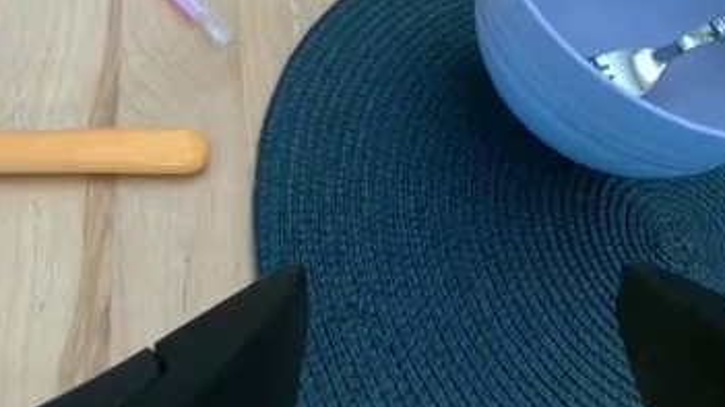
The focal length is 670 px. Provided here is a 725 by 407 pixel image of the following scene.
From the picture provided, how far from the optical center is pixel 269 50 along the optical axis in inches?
11.25

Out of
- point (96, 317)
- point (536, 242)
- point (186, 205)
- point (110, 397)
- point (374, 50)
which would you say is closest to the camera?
point (110, 397)

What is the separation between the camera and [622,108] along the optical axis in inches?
8.73

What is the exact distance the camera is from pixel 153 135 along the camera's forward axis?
0.238 meters

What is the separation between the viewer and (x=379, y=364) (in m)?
0.228

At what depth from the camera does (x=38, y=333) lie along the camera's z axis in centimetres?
20.5

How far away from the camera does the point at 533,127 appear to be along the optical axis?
26.4 cm

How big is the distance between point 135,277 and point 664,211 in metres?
0.229

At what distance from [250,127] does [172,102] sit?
3.1 centimetres

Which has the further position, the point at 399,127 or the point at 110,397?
the point at 399,127

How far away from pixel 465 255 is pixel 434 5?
138 millimetres

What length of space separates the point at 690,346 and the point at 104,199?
0.198 metres

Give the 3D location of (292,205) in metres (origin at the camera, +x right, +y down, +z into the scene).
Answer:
(-0.025, 0.000, 0.249)

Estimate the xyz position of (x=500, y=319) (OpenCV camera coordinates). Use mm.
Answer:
(52, 43, 249)

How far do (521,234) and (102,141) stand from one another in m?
0.163

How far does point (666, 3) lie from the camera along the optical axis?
12.05 inches

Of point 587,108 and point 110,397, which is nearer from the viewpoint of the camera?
point 110,397

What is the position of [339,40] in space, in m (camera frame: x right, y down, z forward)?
(-0.010, -0.074, 0.299)

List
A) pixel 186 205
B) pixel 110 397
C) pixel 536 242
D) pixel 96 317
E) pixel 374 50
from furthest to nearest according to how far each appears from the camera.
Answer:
pixel 374 50
pixel 536 242
pixel 186 205
pixel 96 317
pixel 110 397

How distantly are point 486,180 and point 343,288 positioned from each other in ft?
0.274

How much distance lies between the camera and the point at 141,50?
0.267m

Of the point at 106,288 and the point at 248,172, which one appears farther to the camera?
the point at 248,172

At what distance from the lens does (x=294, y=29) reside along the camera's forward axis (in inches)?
11.65
